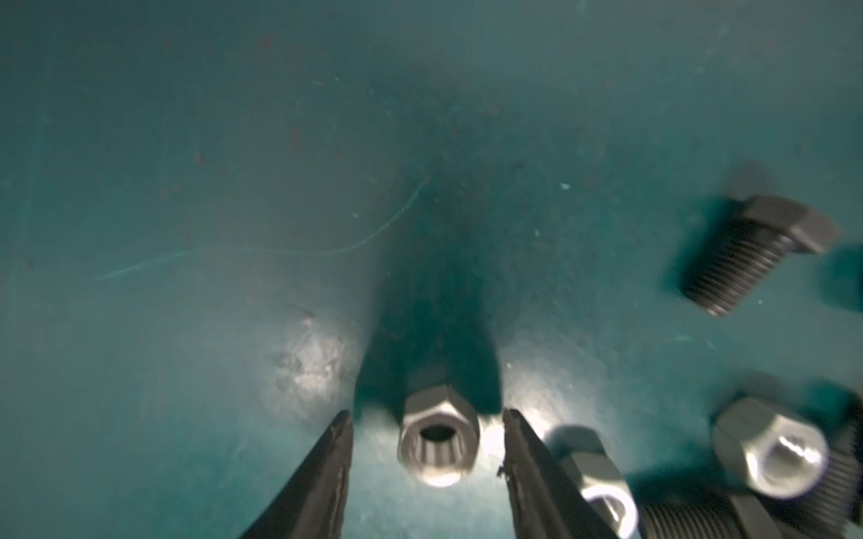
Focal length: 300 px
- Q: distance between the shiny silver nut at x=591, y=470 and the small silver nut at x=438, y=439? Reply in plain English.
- 5.0 centimeters
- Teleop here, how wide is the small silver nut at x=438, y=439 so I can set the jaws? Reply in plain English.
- That'd be about 2.4 centimeters.
